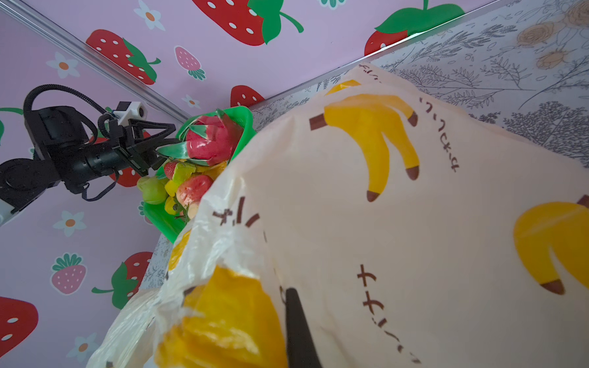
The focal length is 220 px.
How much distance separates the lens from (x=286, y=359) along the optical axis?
6.5 centimetres

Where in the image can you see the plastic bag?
(418, 223)

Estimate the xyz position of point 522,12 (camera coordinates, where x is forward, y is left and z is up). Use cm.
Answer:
(26.2, -26.7, 18.8)

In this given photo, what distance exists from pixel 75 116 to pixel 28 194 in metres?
0.145

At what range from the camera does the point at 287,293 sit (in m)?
0.087

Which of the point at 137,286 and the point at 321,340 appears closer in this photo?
the point at 321,340

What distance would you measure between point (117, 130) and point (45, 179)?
0.122 m

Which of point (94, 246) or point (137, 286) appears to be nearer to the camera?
point (94, 246)

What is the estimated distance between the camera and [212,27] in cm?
45.3

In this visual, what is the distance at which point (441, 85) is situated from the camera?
0.291m

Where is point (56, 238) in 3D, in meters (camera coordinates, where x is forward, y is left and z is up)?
(0.548, 0.611, -0.131)

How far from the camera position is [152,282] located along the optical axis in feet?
1.920

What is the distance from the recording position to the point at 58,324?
54.9 cm

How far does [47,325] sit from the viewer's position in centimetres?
53.4

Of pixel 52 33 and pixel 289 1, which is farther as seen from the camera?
pixel 52 33

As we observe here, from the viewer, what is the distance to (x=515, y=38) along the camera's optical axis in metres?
0.257

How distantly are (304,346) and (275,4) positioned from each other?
0.469m

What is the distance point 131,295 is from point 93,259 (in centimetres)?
15.1
